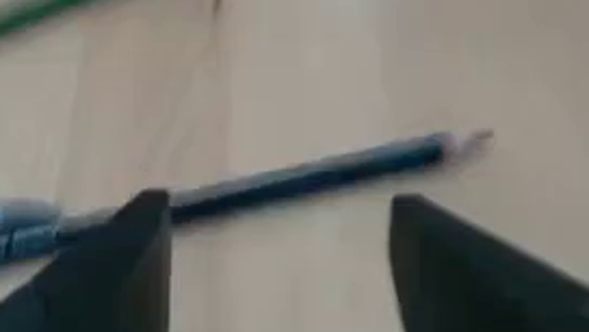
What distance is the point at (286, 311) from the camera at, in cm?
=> Around 17.1 centimeters
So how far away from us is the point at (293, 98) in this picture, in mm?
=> Around 203 millimeters
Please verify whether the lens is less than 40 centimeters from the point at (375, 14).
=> Yes
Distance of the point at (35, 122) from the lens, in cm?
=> Around 19.8 centimeters
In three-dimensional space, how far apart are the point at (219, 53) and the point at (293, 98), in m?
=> Around 0.028 meters
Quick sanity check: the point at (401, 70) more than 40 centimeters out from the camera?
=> No
